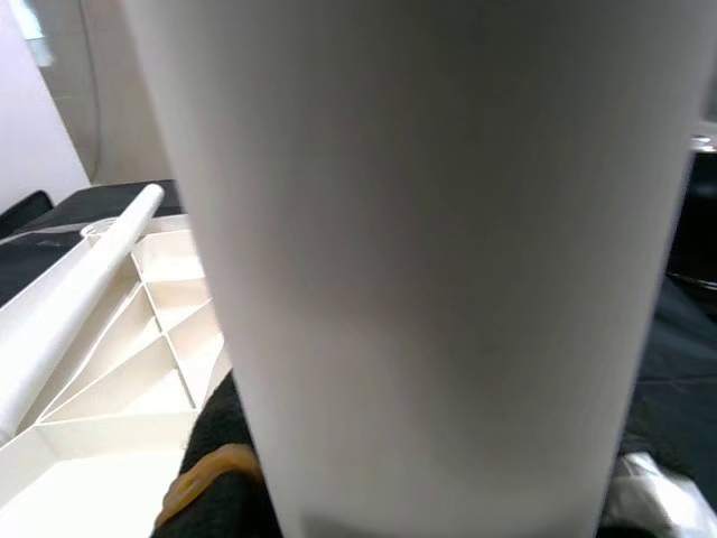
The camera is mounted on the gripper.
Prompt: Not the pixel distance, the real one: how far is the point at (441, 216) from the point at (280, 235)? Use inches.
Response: Around 0.7 in

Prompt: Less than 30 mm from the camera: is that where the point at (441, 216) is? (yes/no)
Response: No

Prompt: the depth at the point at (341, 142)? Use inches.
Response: Around 1.7 in

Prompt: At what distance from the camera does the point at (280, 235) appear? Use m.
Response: Around 0.048 m

